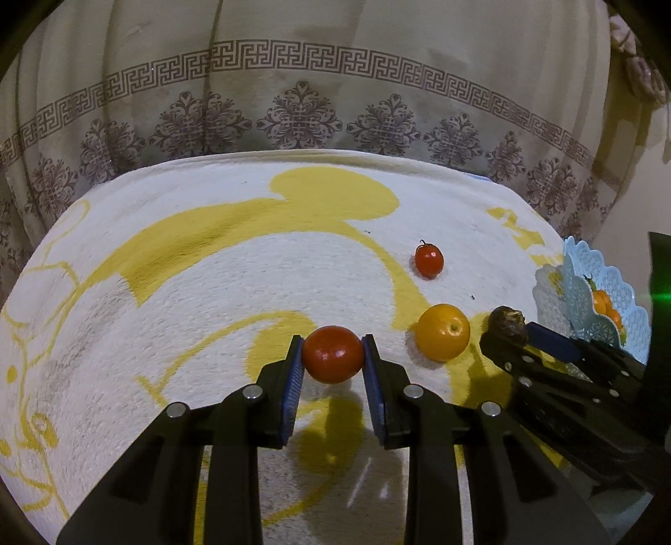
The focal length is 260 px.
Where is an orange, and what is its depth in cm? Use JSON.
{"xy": [442, 333], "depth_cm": 13.8}
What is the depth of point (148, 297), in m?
0.154
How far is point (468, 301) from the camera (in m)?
0.199
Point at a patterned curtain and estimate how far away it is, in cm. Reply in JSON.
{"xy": [293, 96], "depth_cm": 33.5}
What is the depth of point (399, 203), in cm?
29.2
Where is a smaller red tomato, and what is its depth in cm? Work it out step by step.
Location: (429, 260)
Endpoints: (429, 243), (429, 279)
Apparent span = 279 - 243 = 36 px
Actual span ~ 3.0 cm
Depth = focal length * actual span / apparent span = 260 * 3.0 / 36 = 21.7 cm
